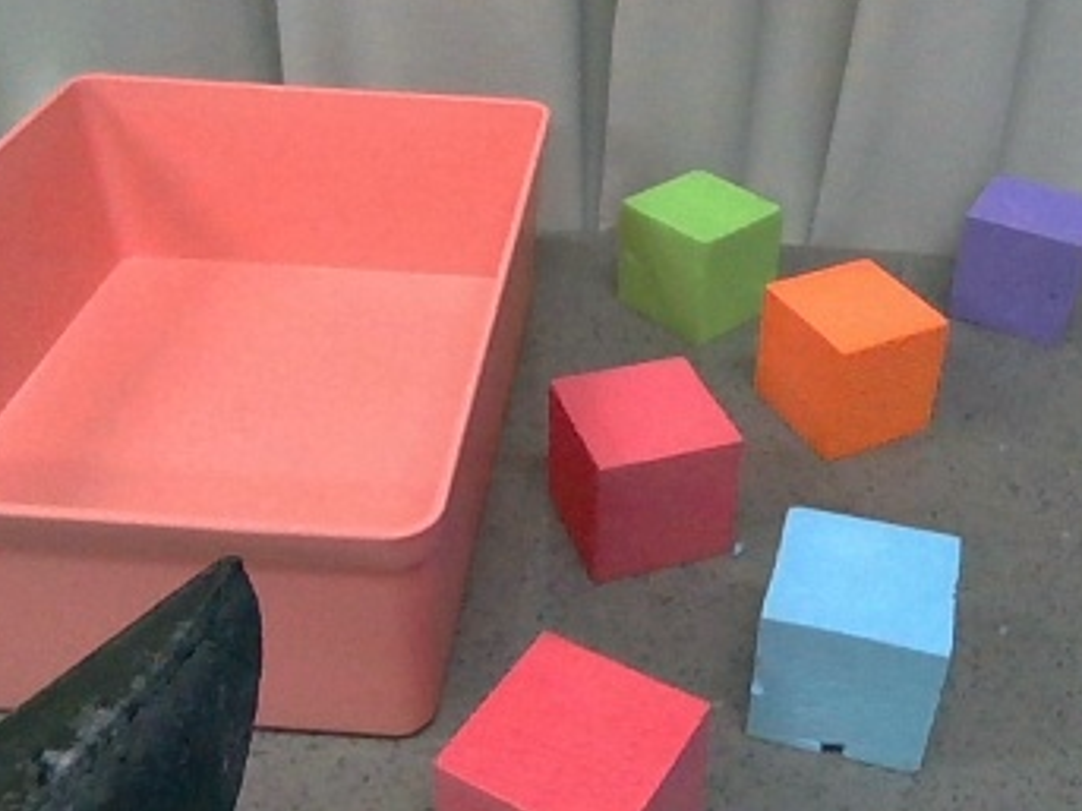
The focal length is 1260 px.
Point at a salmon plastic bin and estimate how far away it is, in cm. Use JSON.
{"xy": [203, 320], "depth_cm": 64.5}
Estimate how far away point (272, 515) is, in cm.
52.5
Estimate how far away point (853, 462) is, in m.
0.576
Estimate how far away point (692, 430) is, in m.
0.486
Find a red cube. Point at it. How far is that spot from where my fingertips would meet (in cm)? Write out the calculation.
Where the fingertips would meet: pixel (788, 607), depth ≈ 10.2 cm
Red cube: pixel (645, 446), depth ≈ 47.7 cm
Ahead = object depth - fingertip depth = 47.7 - 10.2 = 37.5 cm
Right of the fingertips ≈ -1.6 cm
Down from the fingertips ≈ 0.7 cm
Distance = √(ahead² + right² + down²) = √(37.5² + (-1.6)² + 0.7²) = 37.5 cm
